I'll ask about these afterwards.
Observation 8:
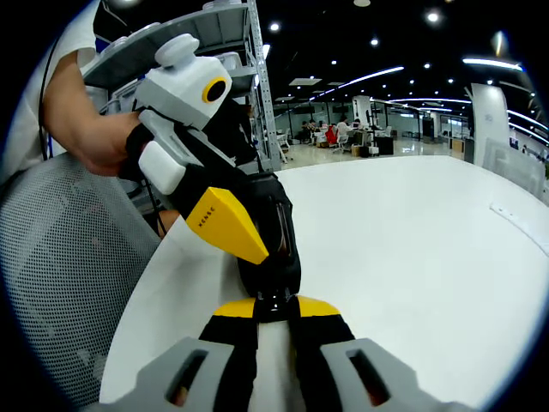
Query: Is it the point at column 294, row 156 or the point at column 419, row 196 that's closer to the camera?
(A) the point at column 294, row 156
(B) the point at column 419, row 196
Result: (B) the point at column 419, row 196
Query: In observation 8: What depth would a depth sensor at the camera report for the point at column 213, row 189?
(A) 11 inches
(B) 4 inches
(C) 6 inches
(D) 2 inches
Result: (B) 4 inches
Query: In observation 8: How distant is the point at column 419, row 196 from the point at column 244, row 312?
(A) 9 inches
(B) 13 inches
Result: (B) 13 inches
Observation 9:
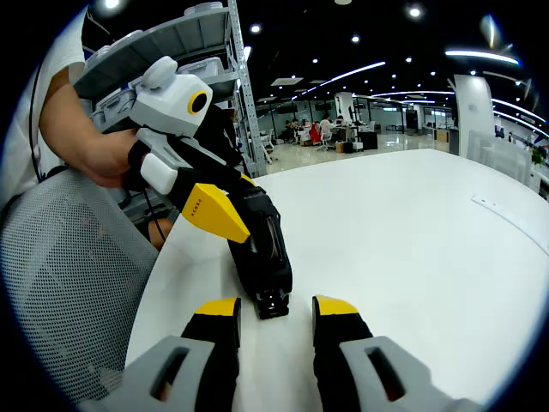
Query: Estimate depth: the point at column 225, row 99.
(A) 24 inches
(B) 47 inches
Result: (B) 47 inches
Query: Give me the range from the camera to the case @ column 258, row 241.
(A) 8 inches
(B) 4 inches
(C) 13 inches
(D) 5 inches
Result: (D) 5 inches
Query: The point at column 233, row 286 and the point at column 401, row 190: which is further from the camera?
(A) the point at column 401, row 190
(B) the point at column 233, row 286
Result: (A) the point at column 401, row 190
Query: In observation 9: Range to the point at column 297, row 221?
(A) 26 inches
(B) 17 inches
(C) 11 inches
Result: (C) 11 inches
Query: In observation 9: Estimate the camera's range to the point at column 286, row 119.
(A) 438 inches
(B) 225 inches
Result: (B) 225 inches
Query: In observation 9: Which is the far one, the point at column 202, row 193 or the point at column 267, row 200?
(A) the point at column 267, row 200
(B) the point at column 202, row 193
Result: (A) the point at column 267, row 200
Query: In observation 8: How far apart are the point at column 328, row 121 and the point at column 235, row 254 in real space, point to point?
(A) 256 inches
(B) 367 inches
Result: (A) 256 inches
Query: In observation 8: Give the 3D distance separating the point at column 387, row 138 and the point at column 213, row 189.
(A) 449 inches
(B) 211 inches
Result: (B) 211 inches
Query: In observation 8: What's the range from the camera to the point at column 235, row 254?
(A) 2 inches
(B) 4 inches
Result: (B) 4 inches
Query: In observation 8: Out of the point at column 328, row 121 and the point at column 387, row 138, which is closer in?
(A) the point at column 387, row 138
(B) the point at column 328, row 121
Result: (A) the point at column 387, row 138
